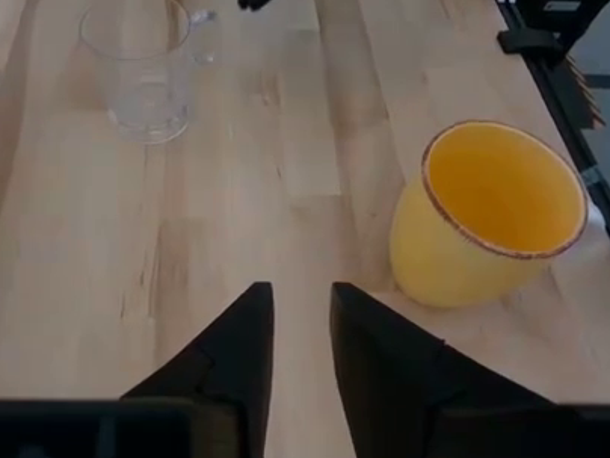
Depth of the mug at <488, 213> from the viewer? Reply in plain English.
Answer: The camera is separated from the mug at <488, 213> by 32.2cm.
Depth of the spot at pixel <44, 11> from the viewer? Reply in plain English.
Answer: The camera is separated from the spot at pixel <44, 11> by 43.6cm.
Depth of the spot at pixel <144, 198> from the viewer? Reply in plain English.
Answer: The camera is separated from the spot at pixel <144, 198> by 34.8cm.
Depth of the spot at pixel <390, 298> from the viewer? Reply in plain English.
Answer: The camera is separated from the spot at pixel <390, 298> by 33.8cm.
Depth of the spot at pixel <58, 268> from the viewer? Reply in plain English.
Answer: The camera is separated from the spot at pixel <58, 268> by 31.1cm.
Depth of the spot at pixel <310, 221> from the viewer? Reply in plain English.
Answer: The camera is separated from the spot at pixel <310, 221> by 36.0cm.
